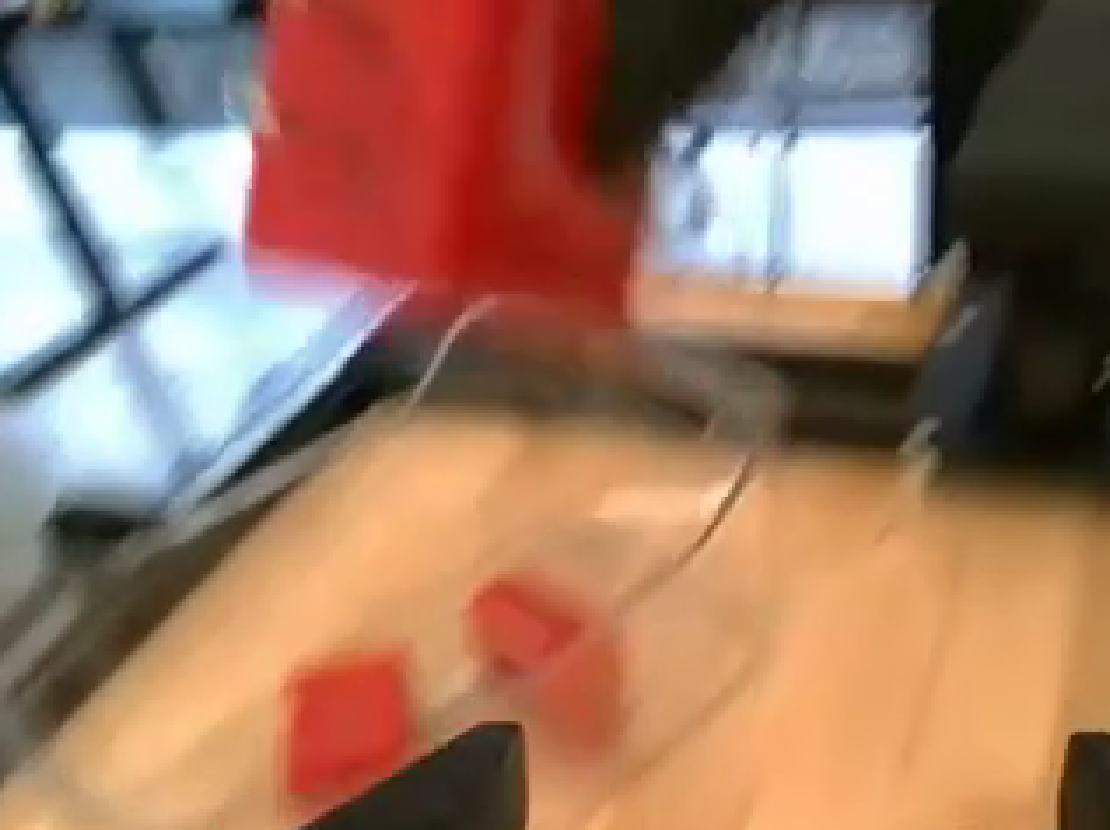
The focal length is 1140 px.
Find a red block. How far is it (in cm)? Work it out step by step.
Location: (348, 705)
Opposite edges: (285, 724), (414, 724)
Size in the image = 414 - 285 = 129 px
Real size ~ 4.7 cm
Distance from the camera = focal length * real size / size in the image = 1140 * 4.7 / 129 = 41.5 cm
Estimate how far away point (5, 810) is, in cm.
42.7
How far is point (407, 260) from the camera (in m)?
0.10
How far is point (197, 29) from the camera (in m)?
1.83
